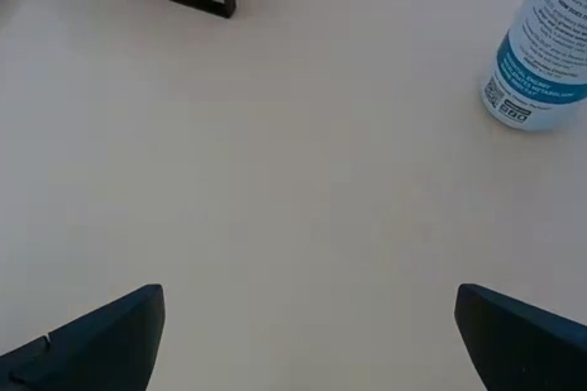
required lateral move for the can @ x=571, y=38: right
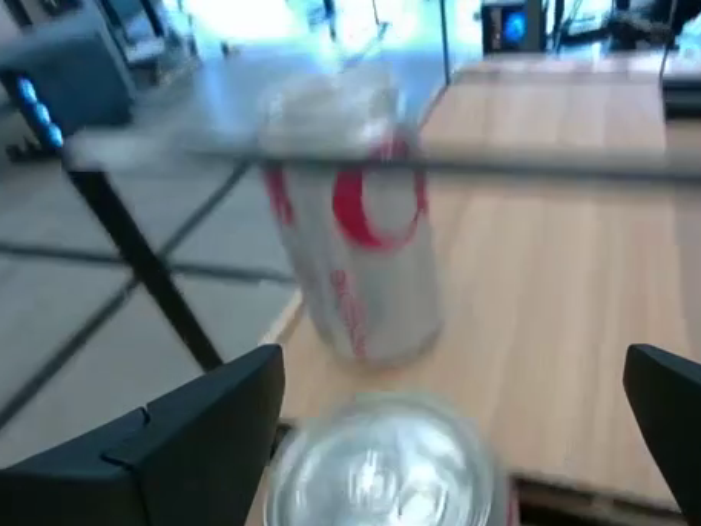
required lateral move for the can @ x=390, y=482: left
